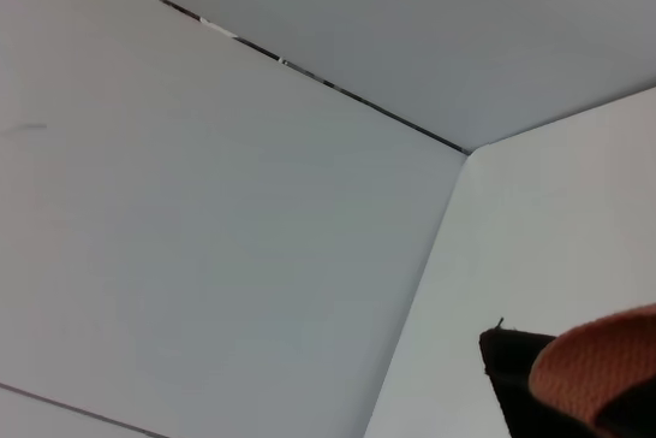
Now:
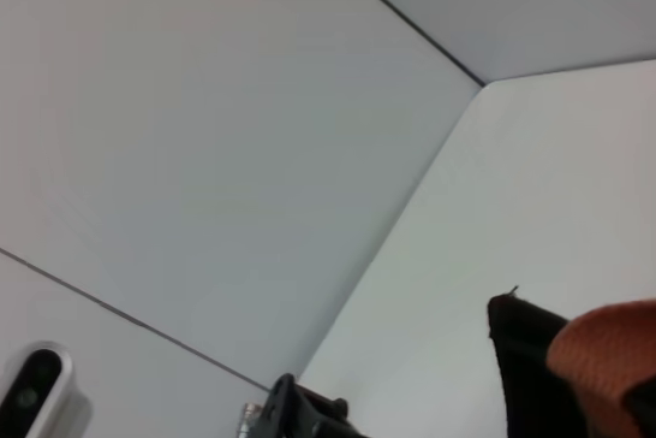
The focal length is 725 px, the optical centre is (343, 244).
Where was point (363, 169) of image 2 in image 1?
[370, 253]
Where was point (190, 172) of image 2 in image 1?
[206, 289]
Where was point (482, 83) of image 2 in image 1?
[467, 152]
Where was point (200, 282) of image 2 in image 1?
[232, 393]
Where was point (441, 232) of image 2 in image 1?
[455, 300]
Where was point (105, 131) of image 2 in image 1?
[120, 266]
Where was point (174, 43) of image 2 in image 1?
[172, 173]
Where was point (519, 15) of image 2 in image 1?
[483, 84]
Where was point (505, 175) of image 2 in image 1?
[503, 233]
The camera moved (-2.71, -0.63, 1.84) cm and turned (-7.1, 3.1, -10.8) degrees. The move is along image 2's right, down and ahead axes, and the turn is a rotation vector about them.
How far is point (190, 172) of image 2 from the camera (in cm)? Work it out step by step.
Same point in image 1: (206, 289)
Lens distortion: small
Without the rotation = (206, 289) rotated by (7.1, -3.1, 10.8) degrees = (167, 169)
Disparity in x = 167 - 190 = -23 px
Pixels from centre = 167 - 343 = -176 px
Depth = (focal length * move right - pixels from centre * move ahead) / disparity = (725 * (-2.71) - (-176) * 1.84) / (-23) = (-1964.75 - (-323.84)) / (-23) = -1640.91 / (-23) = 71.3 cm
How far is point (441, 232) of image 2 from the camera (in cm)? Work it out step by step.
Same point in image 1: (455, 300)
Lens distortion: small
Without the rotation = (455, 300) rotated by (7.1, -3.1, 10.8) degrees = (411, 227)
Disparity in x = 411 - 441 = -30 px
Pixels from centre = 411 - 343 = 68 px
Depth = (focal length * move right - pixels from centre * move ahead) / disparity = (725 * (-2.71) - 68 * 1.84) / (-30) = (-1964.75 - 125.12) / (-30) = -2089.87 / (-30) = 69.7 cm
